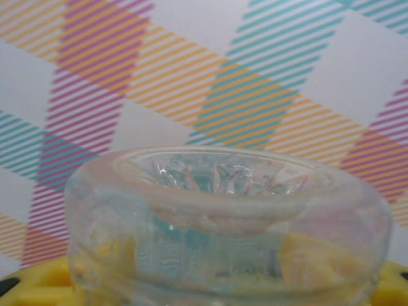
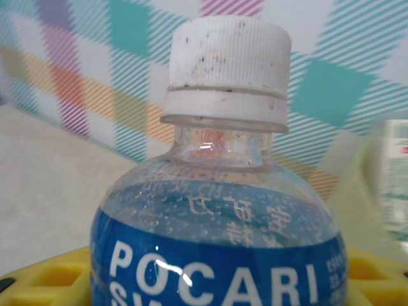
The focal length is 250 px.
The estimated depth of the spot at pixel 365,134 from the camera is 37.9 centimeters.
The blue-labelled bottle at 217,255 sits 5.0 centimeters from the camera.
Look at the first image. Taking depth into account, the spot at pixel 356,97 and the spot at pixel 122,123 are 26.6 centimeters apart.
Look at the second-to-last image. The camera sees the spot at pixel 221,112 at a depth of 28.7 centimeters.
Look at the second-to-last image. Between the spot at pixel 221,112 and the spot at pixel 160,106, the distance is 7.2 centimeters.
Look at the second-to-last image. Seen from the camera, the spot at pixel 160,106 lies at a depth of 29.2 centimeters.
